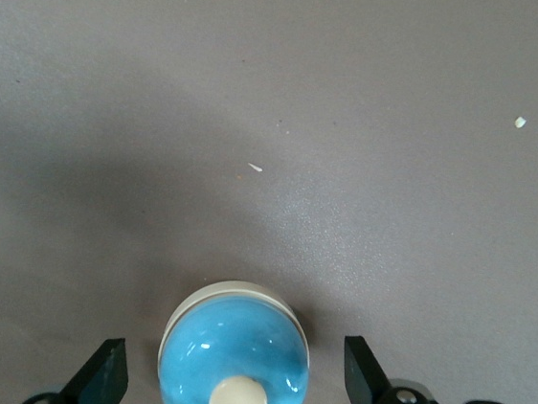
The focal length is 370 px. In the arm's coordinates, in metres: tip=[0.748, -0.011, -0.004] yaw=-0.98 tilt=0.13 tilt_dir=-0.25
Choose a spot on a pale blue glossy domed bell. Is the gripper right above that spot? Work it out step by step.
Pale blue glossy domed bell: at (235, 351)
Going straight down, the gripper lands at: (235, 344)
Offset right in the image ≈ -0.001 m
Offset up in the image ≈ 0.011 m
Image right, in the arm's axes = (cos(yaw), sin(yaw)) = (cos(-0.98), sin(-0.98)) = (0.557, -0.830)
Image up, in the arm's axes = (-sin(yaw), cos(yaw)) = (0.830, 0.557)
Move = offset right · image right + offset up · image up = -0.001 · (0.557, -0.830) + 0.011 · (0.830, 0.557) = (0.009, 0.007) m
Target = tip + move = (0.748, -0.011) + (0.009, 0.007) = (0.757, -0.004) m
Distance to move = √(0.009² + 0.007²) = 0.011 m
Lined up (within 0.02 m)? 0.011 < 0.02, so yes
